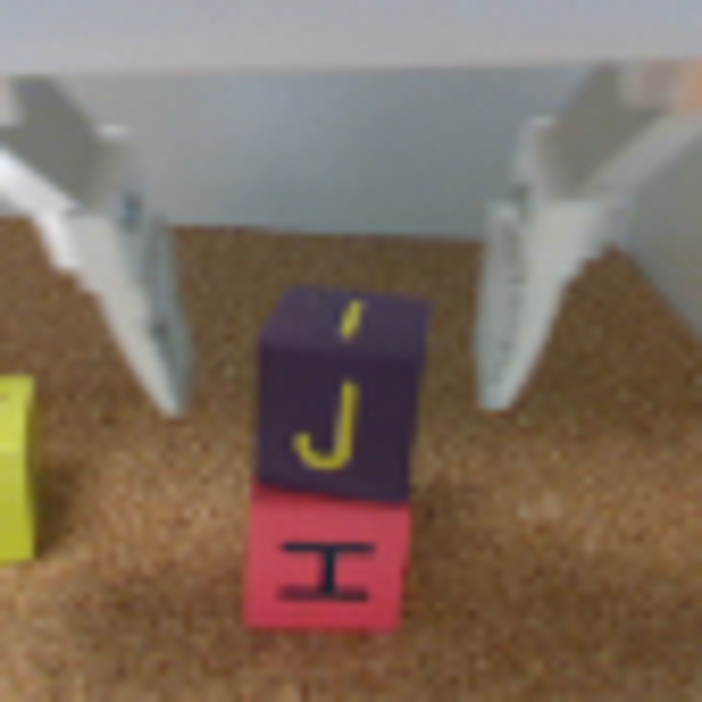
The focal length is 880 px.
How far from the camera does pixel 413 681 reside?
7.54 inches

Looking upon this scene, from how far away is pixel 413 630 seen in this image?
0.20 metres

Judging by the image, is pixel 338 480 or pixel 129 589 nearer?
pixel 338 480

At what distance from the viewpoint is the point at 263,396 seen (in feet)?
0.59

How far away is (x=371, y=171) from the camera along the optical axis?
0.45 m

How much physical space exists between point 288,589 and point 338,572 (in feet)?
0.04

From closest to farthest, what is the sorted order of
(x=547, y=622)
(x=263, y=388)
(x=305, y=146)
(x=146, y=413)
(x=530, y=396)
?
1. (x=263, y=388)
2. (x=547, y=622)
3. (x=146, y=413)
4. (x=530, y=396)
5. (x=305, y=146)

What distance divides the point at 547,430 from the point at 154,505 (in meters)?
0.13

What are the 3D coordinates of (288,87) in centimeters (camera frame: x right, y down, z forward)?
(-3.4, -12.8, 42.5)

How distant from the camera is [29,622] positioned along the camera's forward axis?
0.652 ft

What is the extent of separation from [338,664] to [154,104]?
316 millimetres

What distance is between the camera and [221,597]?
20.9 cm

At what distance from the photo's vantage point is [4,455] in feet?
0.66

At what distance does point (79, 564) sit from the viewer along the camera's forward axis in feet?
0.71

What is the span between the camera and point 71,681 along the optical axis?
18.5 cm

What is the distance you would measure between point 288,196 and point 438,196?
0.256 feet

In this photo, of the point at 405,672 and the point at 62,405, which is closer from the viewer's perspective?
the point at 405,672

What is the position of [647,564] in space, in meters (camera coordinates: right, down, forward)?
(0.075, 0.056, 0.231)

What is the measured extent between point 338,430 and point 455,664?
0.06m

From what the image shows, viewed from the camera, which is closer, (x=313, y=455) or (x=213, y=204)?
(x=313, y=455)

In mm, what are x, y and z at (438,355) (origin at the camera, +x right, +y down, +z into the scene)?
(30, 1, 327)

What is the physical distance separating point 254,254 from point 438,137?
114 mm

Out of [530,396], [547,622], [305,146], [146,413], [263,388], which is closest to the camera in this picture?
[263,388]
